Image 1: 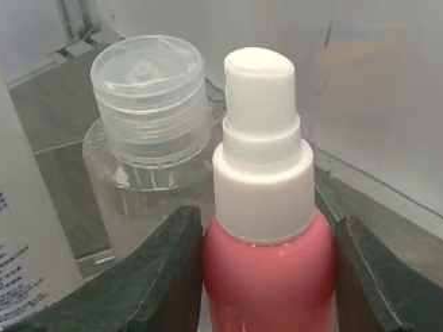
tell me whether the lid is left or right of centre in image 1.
Left
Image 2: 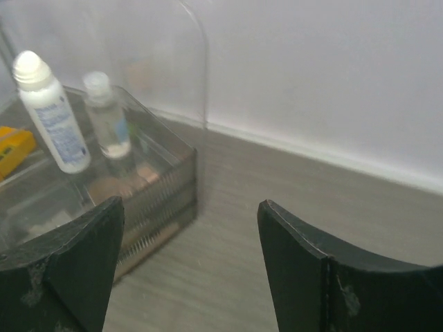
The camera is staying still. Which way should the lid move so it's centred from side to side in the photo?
Right
